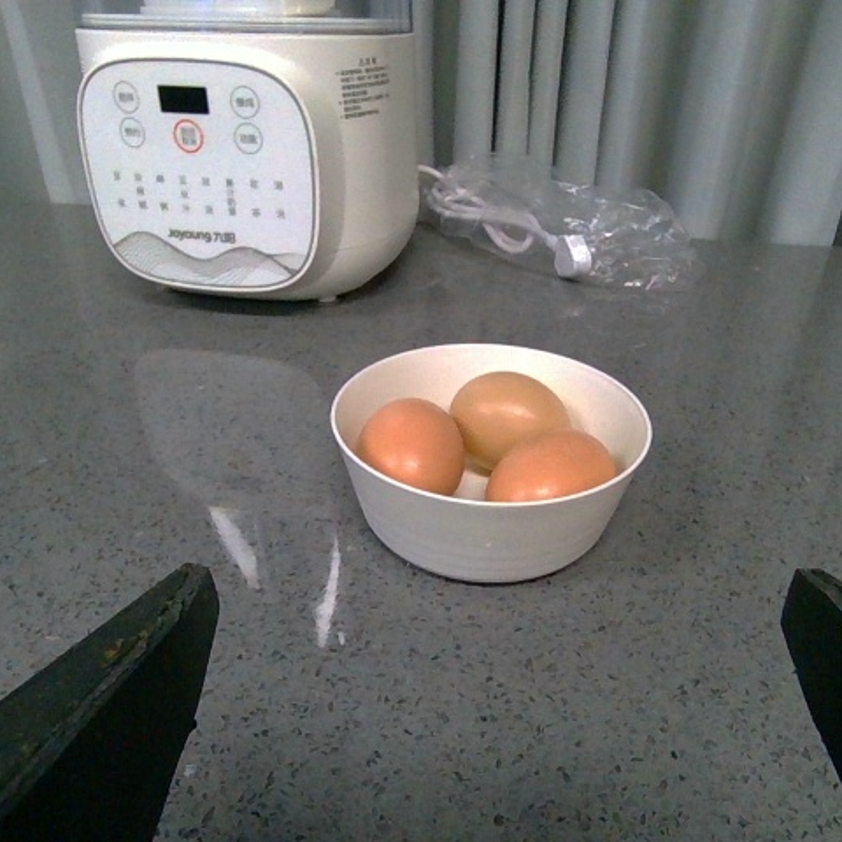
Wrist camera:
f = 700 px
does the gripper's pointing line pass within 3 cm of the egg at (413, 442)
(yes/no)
No.

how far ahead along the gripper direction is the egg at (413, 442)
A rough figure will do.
15 cm.

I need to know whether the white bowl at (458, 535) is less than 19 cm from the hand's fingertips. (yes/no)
Yes.

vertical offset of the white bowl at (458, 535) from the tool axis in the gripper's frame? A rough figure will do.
7 cm down.

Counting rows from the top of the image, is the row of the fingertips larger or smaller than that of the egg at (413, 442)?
Larger.

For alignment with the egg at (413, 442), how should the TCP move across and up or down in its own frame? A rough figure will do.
2 cm left, 6 cm down.

